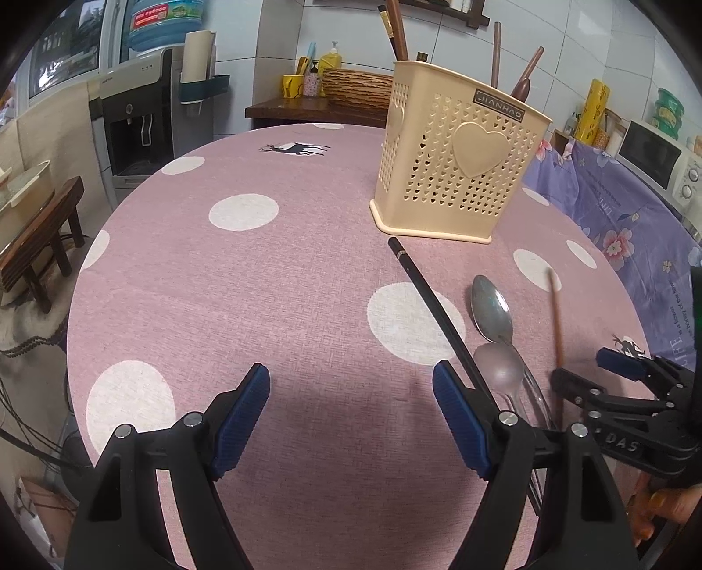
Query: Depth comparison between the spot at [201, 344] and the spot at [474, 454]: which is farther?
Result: It would be the spot at [201, 344].
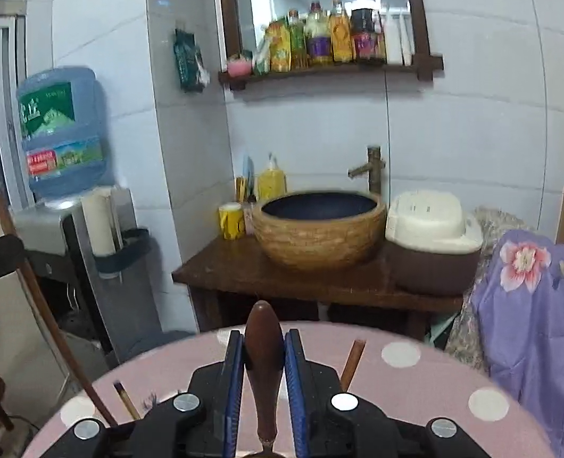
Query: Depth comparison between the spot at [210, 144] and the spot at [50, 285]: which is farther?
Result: It would be the spot at [210, 144].
